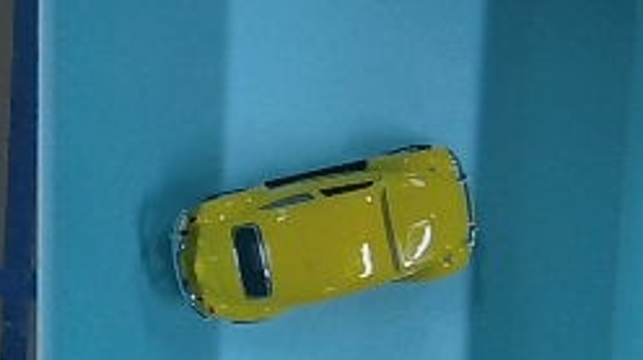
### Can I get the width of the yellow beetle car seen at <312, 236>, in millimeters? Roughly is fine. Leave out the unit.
45

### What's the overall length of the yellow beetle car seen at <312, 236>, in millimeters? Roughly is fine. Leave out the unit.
105

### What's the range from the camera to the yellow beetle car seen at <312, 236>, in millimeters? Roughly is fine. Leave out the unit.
406

